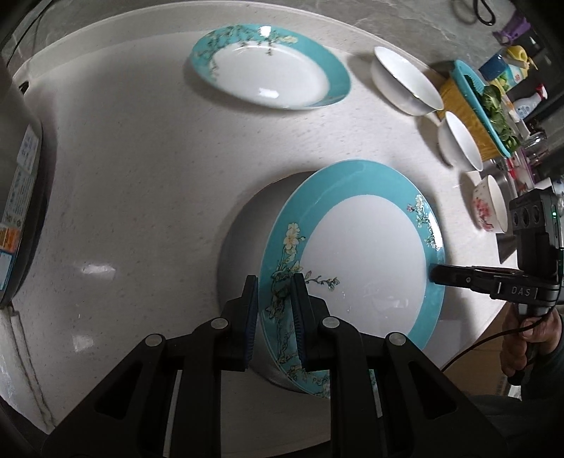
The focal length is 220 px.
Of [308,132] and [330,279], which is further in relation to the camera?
[308,132]

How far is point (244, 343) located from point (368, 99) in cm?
40.7

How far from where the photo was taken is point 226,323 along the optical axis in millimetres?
76

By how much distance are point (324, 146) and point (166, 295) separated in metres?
0.248

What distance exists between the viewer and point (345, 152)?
26.9 cm

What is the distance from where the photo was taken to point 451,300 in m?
0.266

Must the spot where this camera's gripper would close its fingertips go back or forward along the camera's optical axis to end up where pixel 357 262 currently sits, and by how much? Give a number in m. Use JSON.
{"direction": "forward", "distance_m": 0.031}

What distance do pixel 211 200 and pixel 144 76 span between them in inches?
9.39

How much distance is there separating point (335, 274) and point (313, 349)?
9.0 centimetres

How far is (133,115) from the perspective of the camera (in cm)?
20.8

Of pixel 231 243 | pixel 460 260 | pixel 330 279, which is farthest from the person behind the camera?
pixel 460 260

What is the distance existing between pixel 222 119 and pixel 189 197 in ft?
0.350

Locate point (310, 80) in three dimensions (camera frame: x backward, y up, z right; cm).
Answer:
(-28.7, 23.8, 5.3)

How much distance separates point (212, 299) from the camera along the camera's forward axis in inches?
7.49

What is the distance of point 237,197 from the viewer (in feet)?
0.718

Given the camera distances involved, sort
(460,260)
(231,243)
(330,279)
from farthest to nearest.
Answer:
(460,260) > (231,243) > (330,279)

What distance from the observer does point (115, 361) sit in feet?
0.491

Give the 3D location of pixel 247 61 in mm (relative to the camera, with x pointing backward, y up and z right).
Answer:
(-267, 264, -46)

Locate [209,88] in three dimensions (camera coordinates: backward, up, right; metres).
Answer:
(-0.241, 0.191, -0.091)

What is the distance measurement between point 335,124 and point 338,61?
13.2 centimetres

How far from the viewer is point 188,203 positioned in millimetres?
206

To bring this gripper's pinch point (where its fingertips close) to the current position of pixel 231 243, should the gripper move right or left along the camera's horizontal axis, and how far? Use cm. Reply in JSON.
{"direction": "left", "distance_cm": 4.3}

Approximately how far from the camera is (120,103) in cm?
20.5

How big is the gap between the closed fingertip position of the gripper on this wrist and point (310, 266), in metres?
0.028

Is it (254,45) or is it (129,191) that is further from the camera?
(254,45)

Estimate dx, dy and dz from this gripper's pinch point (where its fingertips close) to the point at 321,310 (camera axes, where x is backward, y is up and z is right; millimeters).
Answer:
(42, 1, 19)

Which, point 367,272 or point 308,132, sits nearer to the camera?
point 367,272
